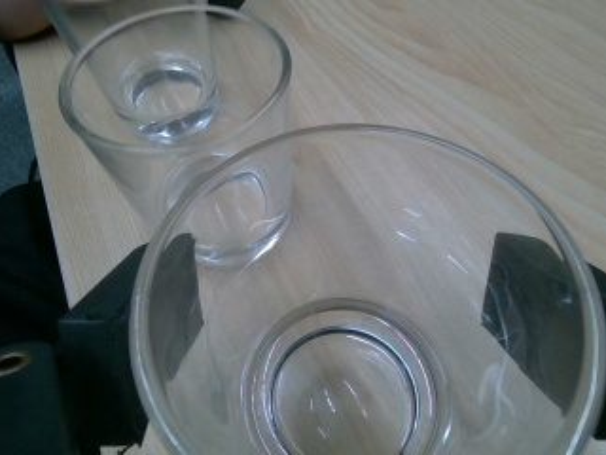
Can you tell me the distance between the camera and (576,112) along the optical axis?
0.237 metres

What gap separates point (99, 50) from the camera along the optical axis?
15.0 centimetres

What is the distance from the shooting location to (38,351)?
0.201 feet

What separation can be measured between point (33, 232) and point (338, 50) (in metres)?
0.240

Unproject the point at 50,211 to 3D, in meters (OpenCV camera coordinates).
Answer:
(-0.126, -0.008, 0.206)

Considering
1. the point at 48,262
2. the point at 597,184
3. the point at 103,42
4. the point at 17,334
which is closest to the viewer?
the point at 103,42

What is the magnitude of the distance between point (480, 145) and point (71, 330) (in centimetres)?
21.9

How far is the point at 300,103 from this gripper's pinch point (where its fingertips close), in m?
0.157

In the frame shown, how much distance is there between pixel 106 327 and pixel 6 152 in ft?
4.153

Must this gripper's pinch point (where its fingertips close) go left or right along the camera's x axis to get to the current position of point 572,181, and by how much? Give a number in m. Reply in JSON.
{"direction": "right", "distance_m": 0.130}

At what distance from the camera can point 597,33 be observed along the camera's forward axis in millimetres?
277

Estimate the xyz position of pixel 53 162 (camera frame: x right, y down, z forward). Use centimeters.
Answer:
(-13.5, -3.5, 22.3)

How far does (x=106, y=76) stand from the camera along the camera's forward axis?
17.3cm

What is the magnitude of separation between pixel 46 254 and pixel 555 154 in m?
0.312

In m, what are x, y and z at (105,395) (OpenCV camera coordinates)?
(-0.032, 0.027, 0.066)

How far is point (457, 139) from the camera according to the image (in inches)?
8.97

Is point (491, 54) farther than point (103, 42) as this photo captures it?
Yes

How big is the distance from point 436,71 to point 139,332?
25.0 centimetres

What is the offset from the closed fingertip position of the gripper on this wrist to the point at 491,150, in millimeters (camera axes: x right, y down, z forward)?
(93, -48, 110)

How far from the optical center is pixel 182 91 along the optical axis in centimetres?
24.1

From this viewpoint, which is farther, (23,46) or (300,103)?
(23,46)

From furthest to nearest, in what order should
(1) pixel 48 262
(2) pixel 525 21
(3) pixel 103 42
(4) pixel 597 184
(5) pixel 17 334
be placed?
(2) pixel 525 21, (1) pixel 48 262, (5) pixel 17 334, (4) pixel 597 184, (3) pixel 103 42

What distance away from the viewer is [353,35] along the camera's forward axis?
281mm

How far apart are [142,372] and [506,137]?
22.5cm

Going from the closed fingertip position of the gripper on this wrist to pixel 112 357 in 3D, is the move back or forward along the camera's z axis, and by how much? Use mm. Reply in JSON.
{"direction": "back", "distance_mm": 48}

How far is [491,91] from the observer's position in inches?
9.76
